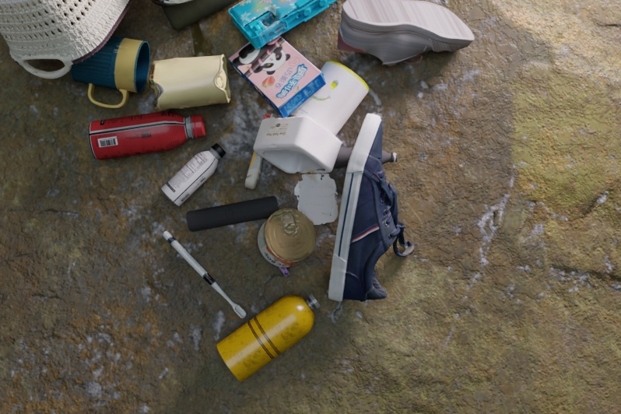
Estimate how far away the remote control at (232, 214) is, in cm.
114.4
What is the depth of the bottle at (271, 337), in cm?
110.2
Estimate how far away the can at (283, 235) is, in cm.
111.4
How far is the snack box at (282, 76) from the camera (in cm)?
112.3
